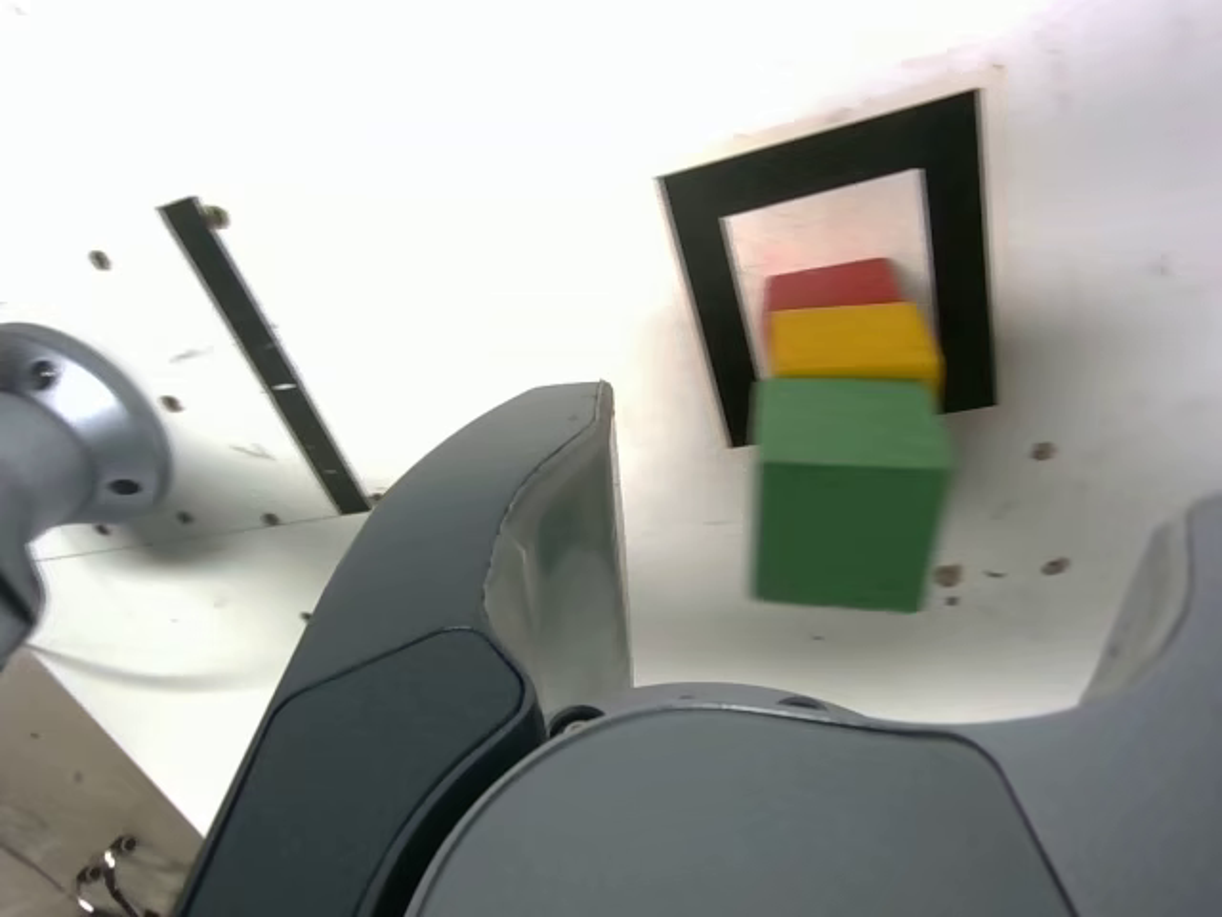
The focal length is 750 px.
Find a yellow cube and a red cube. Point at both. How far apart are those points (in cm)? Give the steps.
Yellow cube: at (854, 342), depth: about 19.4 cm
Red cube: at (829, 285), depth: about 23.6 cm
Difference in the image plane: about 2.6 cm
Depth difference = 23.6 - 19.4 = 4.2 cm
Total distance = sqrt(difference in the image plane^2 + depth difference^2) = sqrt(2.6^2 + 4.2^2) = 4.9 cm
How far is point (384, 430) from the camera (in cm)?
32.4
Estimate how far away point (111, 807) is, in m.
2.222
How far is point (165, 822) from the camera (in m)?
2.204
